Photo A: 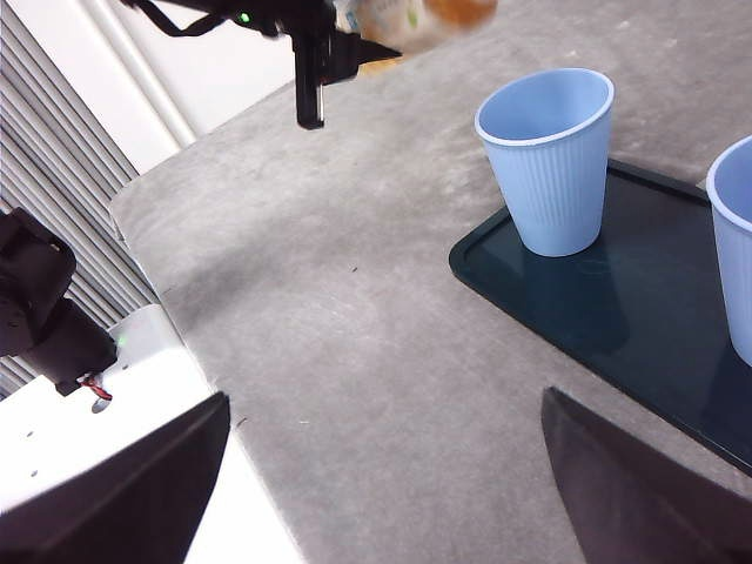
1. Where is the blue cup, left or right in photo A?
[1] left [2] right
2
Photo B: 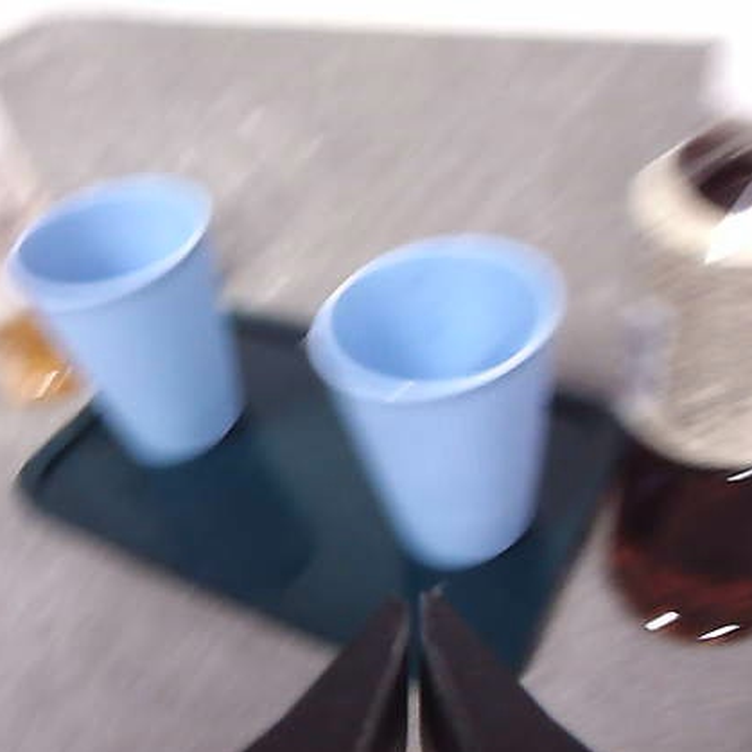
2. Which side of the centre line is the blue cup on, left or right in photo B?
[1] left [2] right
1
